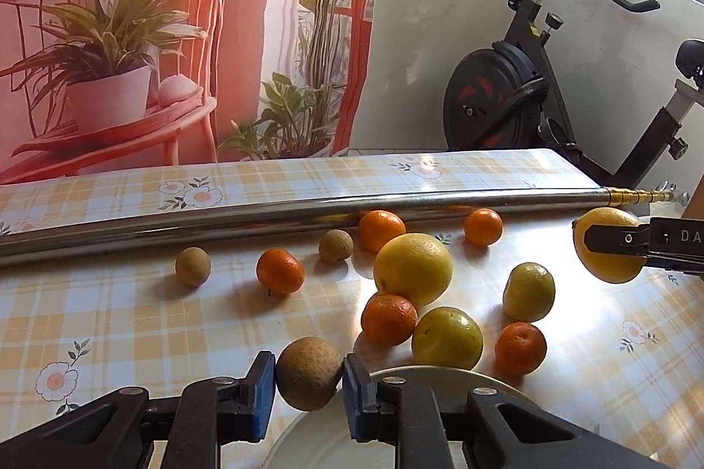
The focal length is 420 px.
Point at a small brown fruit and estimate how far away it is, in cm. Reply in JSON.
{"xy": [309, 373], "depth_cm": 13.8}
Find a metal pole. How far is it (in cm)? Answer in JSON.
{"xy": [225, 227], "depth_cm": 34.2}
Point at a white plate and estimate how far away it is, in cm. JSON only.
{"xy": [298, 444], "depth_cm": 20.3}
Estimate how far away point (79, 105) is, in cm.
50.8
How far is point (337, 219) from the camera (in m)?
0.366
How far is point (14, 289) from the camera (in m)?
0.284
